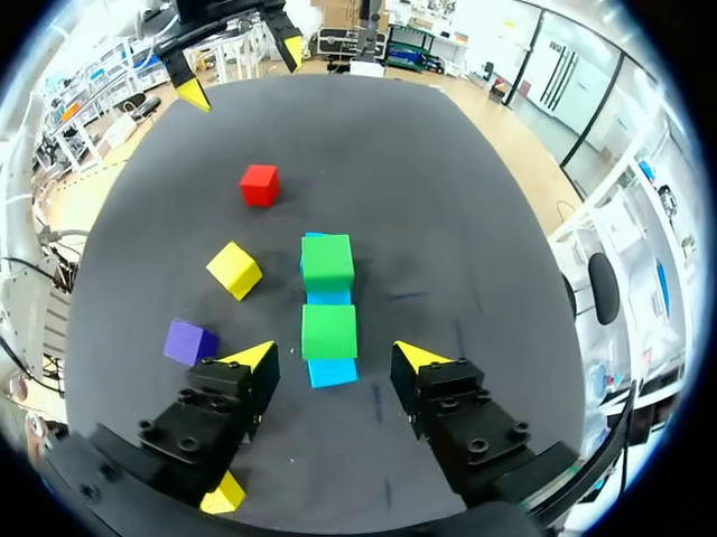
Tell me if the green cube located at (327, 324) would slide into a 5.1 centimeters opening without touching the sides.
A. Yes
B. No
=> A. Yes
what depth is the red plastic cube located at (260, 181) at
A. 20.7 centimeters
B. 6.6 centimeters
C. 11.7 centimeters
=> A. 20.7 centimeters
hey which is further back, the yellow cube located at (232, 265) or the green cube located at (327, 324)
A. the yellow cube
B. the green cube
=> A. the yellow cube
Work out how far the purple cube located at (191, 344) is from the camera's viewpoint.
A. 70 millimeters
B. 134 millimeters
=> B. 134 millimeters
